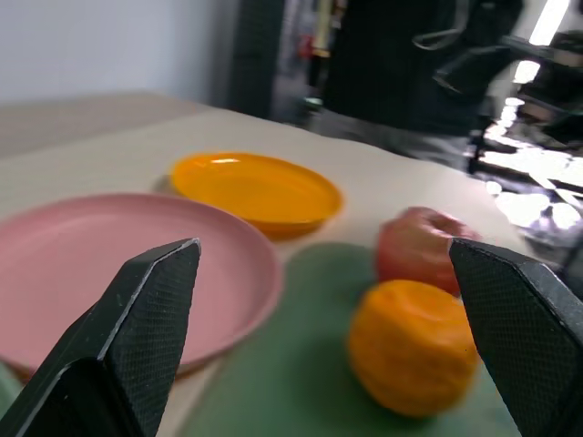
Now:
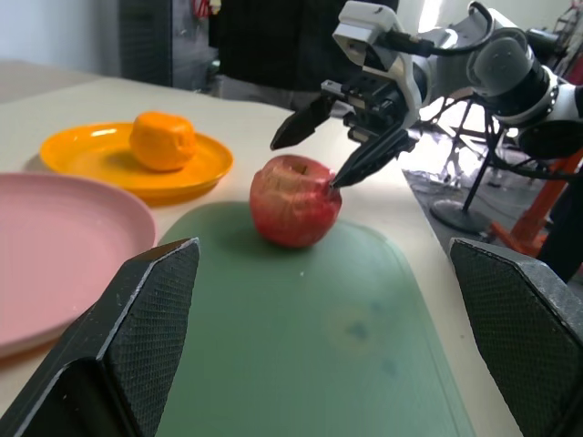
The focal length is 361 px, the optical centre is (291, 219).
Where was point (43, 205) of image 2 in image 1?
[173, 228]
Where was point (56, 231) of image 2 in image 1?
hidden
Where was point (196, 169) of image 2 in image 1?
[306, 207]
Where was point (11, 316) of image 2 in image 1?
hidden
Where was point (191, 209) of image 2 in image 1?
[305, 247]
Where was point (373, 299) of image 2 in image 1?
hidden
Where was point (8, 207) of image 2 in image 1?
[144, 226]
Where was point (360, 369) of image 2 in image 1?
out of view
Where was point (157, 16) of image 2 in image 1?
[265, 56]
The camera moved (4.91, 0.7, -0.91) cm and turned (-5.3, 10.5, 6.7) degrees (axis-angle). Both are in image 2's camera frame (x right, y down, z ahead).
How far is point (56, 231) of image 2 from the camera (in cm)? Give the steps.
In image 1: hidden, so can't triangulate
Depth by eye ≈ 26.8 cm
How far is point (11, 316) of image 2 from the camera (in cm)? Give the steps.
In image 1: hidden, so can't triangulate
Depth by eye ≈ 19.8 cm
